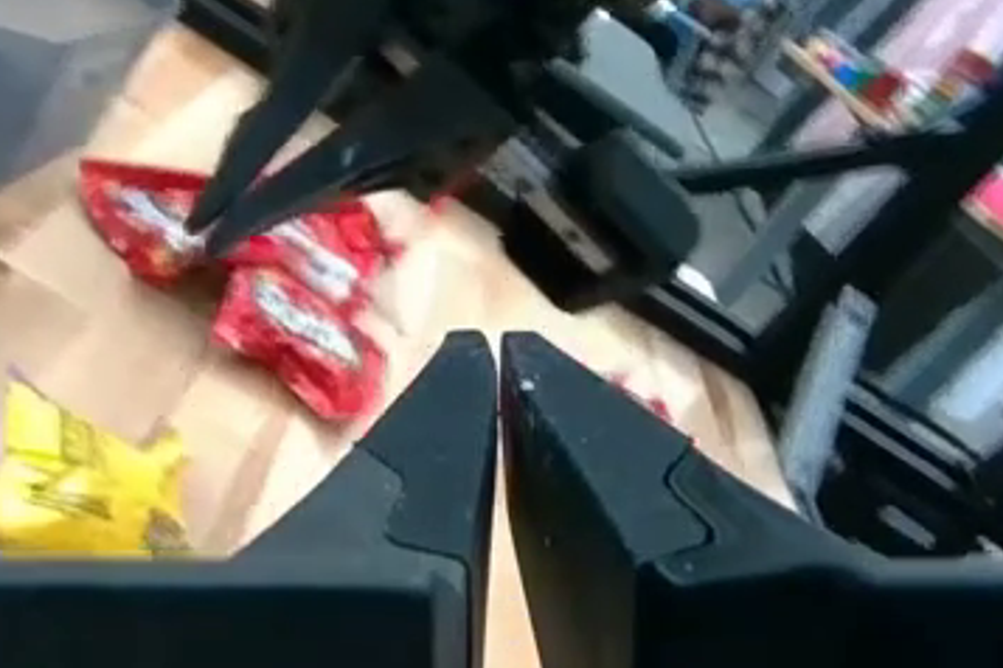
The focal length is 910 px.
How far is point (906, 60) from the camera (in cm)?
287.1
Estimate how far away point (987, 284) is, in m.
2.211
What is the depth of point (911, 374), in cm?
223.6
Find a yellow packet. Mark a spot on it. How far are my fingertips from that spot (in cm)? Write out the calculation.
Where the fingertips would meet: at (500, 370), depth ≈ 11.0 cm
Yellow packet: at (80, 492), depth ≈ 24.8 cm
Forward = object depth - fingertip depth = 24.8 - 11.0 = 13.8 cm
Right of the fingertips ≈ -10.2 cm
Down from the fingertips ≈ 5.8 cm
Distance = √(forward² + right² + down²) = √(13.8² + (-10.2)² + 5.8²) = 18.1 cm
